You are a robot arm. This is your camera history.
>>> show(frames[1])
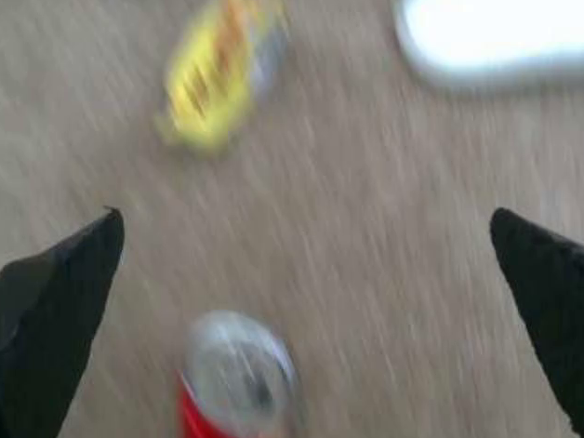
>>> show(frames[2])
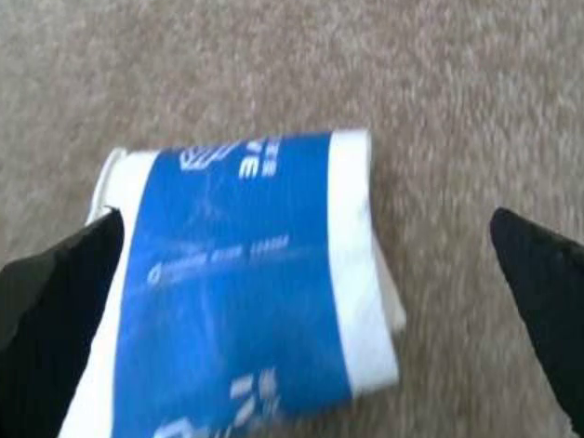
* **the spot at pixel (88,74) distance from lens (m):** 0.273
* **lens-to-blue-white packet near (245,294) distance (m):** 0.169
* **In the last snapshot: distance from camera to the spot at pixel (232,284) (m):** 0.172
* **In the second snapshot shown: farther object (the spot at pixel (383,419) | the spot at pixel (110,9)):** spot at pixel (110,9)
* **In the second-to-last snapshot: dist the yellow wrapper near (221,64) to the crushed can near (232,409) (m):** 0.178
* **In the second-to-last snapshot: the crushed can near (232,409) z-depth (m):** 0.256
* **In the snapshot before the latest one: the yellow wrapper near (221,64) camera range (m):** 0.322
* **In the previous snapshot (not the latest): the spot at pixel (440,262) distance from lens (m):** 0.306
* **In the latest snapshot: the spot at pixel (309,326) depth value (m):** 0.163
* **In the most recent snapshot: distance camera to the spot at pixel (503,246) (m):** 0.119
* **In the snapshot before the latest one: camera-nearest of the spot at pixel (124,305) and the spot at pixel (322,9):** spot at pixel (124,305)
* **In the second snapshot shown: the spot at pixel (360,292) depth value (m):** 0.162
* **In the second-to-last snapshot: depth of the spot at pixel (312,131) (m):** 0.331
